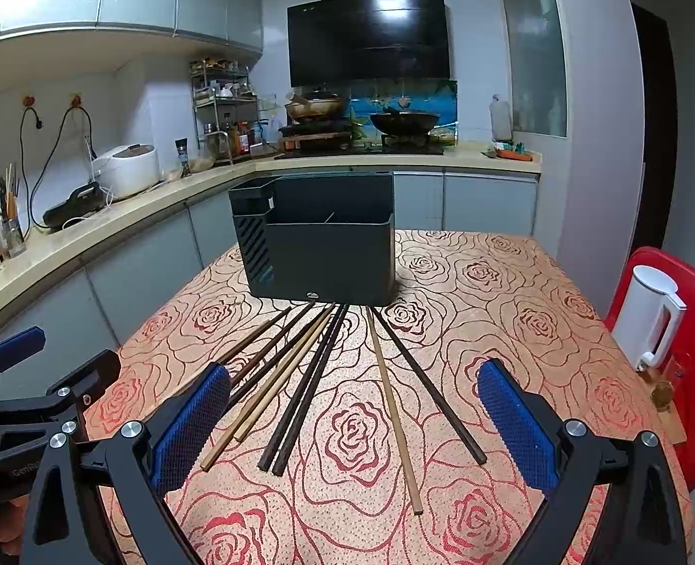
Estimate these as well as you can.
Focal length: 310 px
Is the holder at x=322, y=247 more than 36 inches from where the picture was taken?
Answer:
No
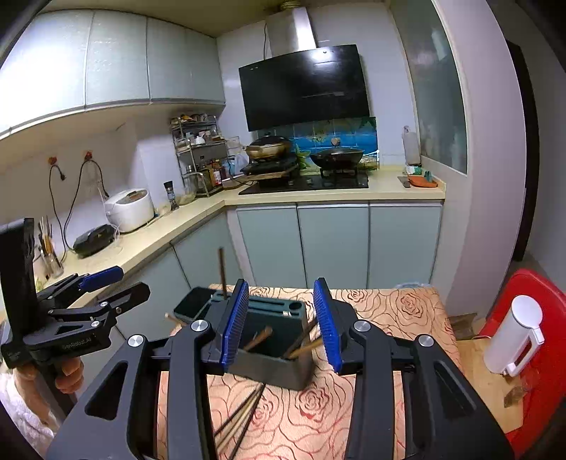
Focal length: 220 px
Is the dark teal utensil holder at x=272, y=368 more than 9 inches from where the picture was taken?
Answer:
Yes
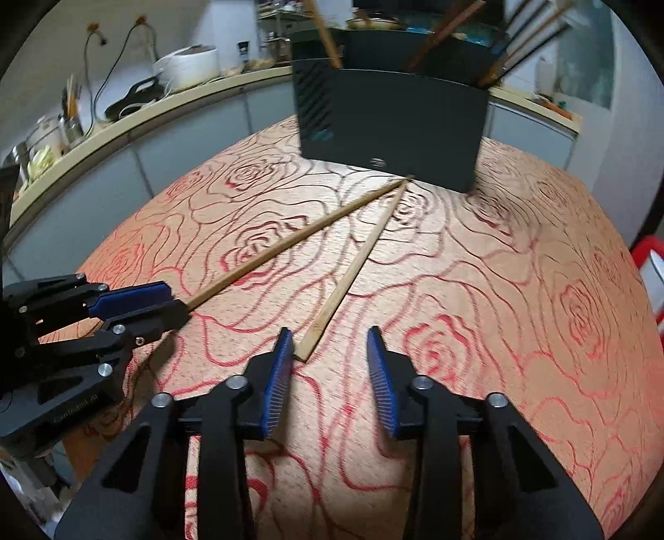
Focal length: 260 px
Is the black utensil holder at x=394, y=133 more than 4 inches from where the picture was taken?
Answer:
Yes
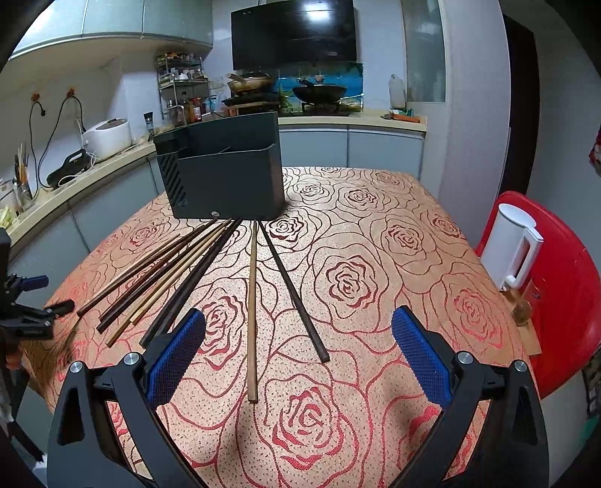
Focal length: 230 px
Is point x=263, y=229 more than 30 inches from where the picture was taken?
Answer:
No
